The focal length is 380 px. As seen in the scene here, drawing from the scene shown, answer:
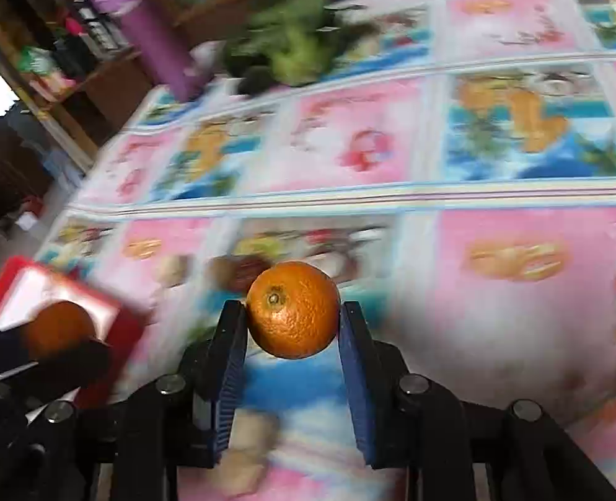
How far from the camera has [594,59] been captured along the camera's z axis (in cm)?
20.9

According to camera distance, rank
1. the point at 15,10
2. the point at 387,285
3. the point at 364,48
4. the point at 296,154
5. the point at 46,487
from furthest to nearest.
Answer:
1. the point at 15,10
2. the point at 364,48
3. the point at 296,154
4. the point at 387,285
5. the point at 46,487

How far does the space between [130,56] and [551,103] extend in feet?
4.825

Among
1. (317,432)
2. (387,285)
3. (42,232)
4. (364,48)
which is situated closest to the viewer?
(317,432)

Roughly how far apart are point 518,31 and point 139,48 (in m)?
0.454

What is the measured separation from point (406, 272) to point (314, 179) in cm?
10.6

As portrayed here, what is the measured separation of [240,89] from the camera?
0.379 metres

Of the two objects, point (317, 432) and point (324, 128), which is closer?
point (317, 432)

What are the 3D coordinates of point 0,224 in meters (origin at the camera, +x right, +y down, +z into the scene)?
(-2.986, -0.175, 2.832)

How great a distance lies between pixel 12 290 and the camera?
0.355 meters

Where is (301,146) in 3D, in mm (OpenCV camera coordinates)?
(-5, -82, 296)

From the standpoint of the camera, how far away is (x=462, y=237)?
7.39 inches

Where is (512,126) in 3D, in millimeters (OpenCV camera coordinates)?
(134, -77, 213)

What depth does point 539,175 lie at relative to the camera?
185mm

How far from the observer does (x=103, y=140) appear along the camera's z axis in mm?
1940

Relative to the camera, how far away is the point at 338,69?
1.157 feet

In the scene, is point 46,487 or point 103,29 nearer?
point 46,487

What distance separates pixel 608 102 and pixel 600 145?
0.047 m

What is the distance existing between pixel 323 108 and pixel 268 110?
0.228 feet

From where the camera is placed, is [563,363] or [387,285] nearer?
[563,363]

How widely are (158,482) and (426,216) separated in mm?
187

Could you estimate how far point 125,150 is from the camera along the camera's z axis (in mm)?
461

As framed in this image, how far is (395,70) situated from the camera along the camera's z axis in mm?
305
